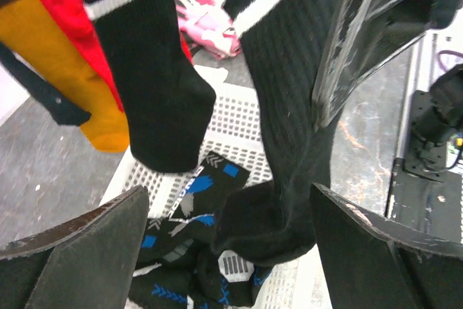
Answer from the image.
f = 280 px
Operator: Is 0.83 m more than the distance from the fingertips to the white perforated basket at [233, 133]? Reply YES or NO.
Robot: YES.
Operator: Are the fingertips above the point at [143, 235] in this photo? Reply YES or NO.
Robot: YES.
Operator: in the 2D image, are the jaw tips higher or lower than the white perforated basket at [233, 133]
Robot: Lower.
